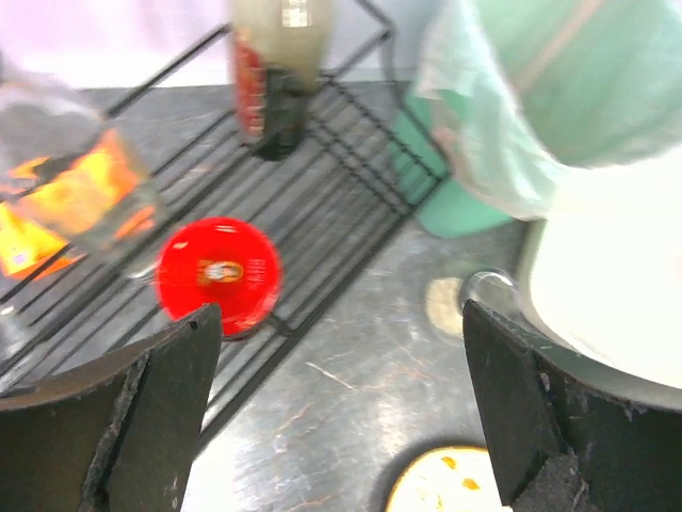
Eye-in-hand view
**Give me the direct distance from the spot at (421,292) to the spot at (628,315). In inches, please. Leave out the unit.**
12.4

**Quick check: how far is the spot at (475,282) from the spot at (383,376) (inches)? Leave out the unit.**
6.4

**Estimate the camera's range to the spot at (475,282). In inches, please. Leave out the unit.**
17.7

**Any idea how far the spot at (195,235) is from the spot at (334,277) (inches)? Leave out the unit.**
12.0

**Looking at this photo, what's the depth of the spot at (334,277) (inches)? Leave out the unit.**
20.6

**Between the spot at (195,235) and the spot at (421,292), which is further from where the shot was taken?**
spot at (421,292)

**So how far away from us is the spot at (120,62) in this picture (inches)? Leave out the unit.**
20.6

